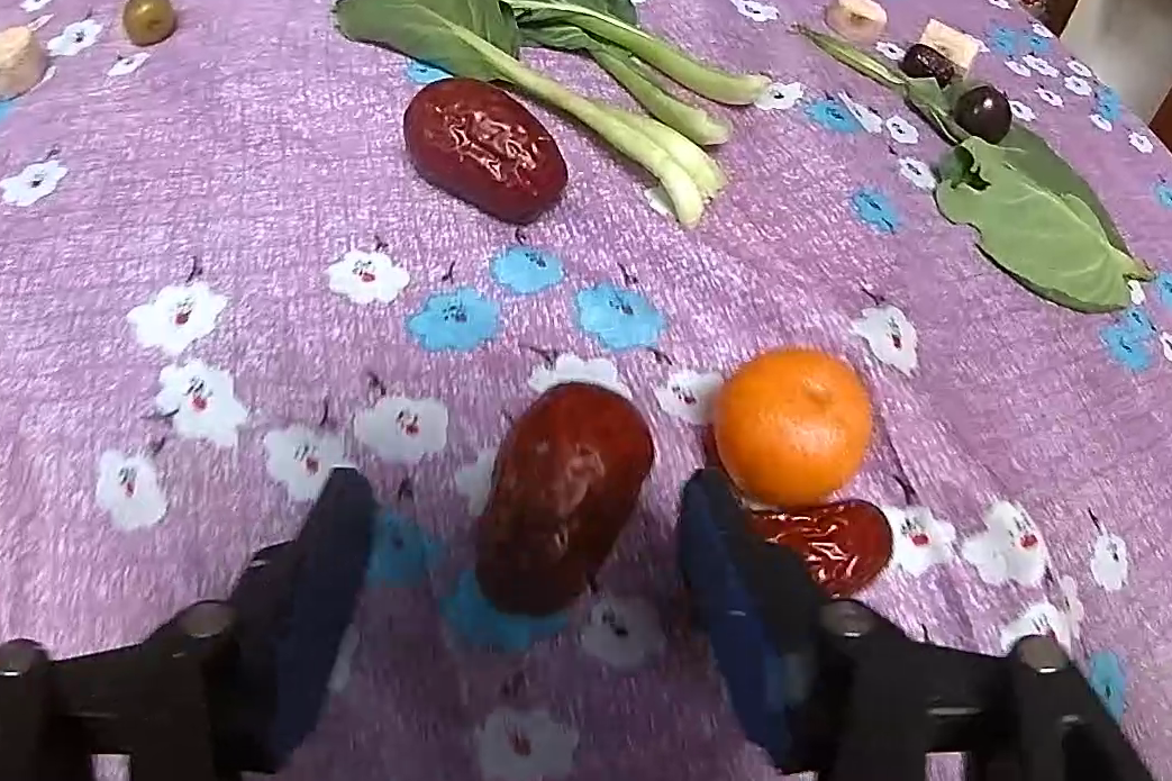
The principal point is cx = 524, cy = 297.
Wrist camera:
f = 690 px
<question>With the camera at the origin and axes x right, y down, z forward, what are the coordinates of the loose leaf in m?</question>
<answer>[0.202, -0.032, 0.219]</answer>
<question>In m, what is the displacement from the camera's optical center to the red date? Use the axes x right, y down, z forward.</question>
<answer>[0.007, 0.036, 0.122]</answer>
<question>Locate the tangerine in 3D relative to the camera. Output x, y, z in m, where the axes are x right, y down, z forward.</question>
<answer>[0.055, 0.024, 0.134]</answer>
